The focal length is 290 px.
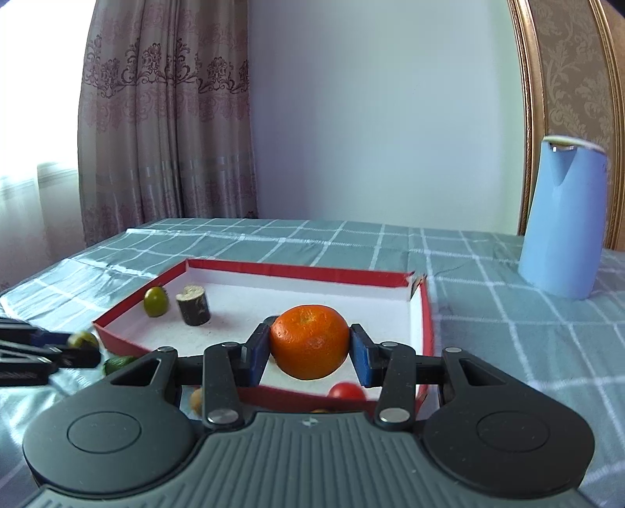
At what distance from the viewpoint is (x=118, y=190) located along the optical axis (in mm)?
927

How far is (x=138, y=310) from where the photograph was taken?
31.4 cm

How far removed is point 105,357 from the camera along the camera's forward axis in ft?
0.796

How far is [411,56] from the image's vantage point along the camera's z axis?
86.5 cm

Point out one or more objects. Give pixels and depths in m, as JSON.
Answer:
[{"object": "red cherry tomato", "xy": [346, 391], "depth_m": 0.187}]

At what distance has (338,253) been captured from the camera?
501 millimetres

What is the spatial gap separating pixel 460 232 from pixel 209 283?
53.1 cm

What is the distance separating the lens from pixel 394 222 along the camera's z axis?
3.760ft

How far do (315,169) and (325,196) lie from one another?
0.431ft

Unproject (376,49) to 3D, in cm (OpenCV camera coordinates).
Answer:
(26.9, -84.3, 92.4)

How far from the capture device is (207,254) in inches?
20.31

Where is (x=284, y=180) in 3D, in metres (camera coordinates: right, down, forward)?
(-0.115, -0.383, 1.365)

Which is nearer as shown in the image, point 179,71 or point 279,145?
point 179,71

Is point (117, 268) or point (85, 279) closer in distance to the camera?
point (85, 279)

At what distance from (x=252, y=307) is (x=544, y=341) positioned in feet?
1.116

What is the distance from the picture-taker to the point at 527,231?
0.384 metres

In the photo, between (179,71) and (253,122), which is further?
(253,122)

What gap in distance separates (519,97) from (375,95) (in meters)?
0.566
